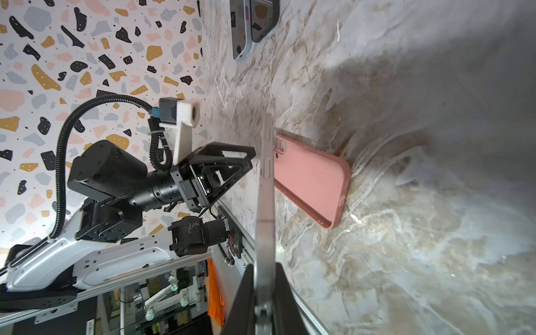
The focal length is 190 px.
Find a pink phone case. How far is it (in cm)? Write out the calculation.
Position in the image: (311, 173)
Opposite edges: (297, 206), (319, 150)
Size in the image = √((319 − 297)² + (206 − 150)²) = 60 px
True size ≈ 7.7 cm
Depth = focal length × true size / size in the image = 190 × 7.7 / 60 = 24.4 cm
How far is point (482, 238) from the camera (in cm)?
10.6
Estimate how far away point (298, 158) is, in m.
0.243
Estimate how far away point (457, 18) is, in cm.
10.7
